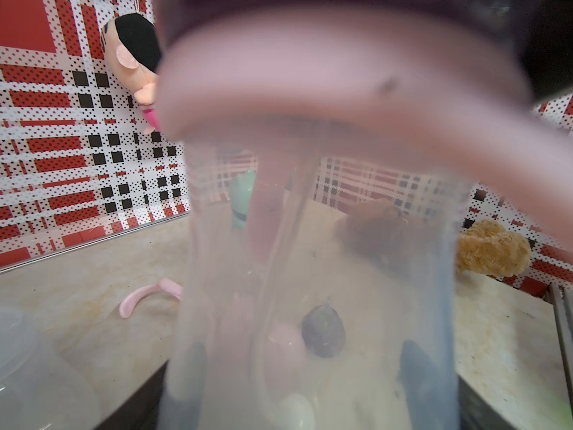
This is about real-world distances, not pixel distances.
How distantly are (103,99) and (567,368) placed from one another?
85.0 centimetres

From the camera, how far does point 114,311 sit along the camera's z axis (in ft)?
1.160

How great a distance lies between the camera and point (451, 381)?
6.6cm

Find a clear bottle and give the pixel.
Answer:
(327, 242)

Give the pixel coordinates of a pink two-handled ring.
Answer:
(327, 75)

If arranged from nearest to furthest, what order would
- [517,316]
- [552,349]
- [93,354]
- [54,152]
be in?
[93,354], [552,349], [517,316], [54,152]

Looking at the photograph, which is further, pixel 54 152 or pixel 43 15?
pixel 54 152

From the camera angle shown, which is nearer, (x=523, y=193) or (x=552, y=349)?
(x=523, y=193)

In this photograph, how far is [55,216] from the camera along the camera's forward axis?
498 millimetres

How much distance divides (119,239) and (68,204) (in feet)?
0.378

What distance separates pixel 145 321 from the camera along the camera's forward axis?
13.44 inches

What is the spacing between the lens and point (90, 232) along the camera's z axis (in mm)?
545

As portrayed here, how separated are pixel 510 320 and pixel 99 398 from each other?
1.858 ft

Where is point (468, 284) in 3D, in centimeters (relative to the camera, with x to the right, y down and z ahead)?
(35.0, 12.4, 43.9)

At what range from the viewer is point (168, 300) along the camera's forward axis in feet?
1.234

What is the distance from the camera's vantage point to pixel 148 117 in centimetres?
45.4

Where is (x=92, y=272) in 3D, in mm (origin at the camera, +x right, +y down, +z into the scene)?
(-317, 88, 424)

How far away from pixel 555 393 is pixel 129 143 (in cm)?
79.7

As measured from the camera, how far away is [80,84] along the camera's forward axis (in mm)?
451
